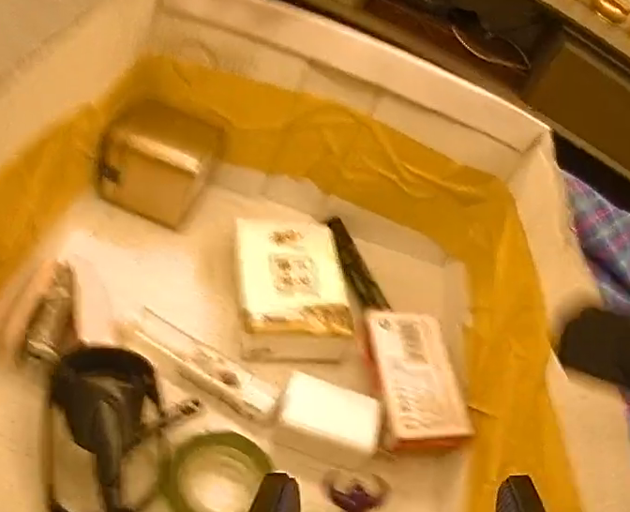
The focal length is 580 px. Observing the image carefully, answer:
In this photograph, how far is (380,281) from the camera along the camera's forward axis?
1.075 ft

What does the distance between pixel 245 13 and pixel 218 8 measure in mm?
14

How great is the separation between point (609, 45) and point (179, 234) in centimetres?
131.8

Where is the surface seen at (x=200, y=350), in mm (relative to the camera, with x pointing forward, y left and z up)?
(258, 53, -42)

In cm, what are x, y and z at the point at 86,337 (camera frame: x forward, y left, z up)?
(22.4, 9.5, -3.0)

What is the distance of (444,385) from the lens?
25.9 cm

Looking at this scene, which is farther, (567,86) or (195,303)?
(567,86)

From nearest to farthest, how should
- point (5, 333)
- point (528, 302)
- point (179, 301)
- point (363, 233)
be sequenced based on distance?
1. point (5, 333)
2. point (528, 302)
3. point (179, 301)
4. point (363, 233)

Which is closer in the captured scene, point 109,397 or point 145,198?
point 109,397

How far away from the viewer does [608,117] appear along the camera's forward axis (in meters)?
1.315

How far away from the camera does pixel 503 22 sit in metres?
1.539

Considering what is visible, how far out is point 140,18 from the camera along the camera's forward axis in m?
0.244

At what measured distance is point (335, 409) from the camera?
239 millimetres

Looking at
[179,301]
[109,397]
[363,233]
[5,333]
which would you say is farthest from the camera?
[363,233]

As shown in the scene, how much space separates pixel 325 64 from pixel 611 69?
1260mm

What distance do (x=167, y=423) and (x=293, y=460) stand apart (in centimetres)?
5.8

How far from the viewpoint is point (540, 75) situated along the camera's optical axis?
133.8 centimetres

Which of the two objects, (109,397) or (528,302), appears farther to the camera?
(528,302)

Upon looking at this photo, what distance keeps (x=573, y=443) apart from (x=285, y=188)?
0.701 feet

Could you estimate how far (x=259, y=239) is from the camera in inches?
11.42

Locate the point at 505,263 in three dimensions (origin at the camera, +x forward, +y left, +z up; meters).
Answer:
(0.280, -0.095, -0.003)

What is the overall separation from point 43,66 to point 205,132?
0.410 feet

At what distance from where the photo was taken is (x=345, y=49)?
0.267 metres
